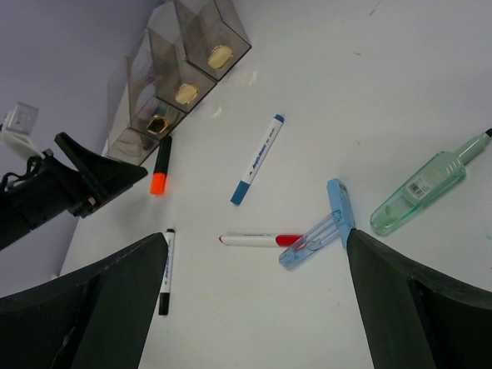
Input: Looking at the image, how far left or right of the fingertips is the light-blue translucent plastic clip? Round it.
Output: Right 7 cm.
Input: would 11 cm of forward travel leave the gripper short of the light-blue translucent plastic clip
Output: No.
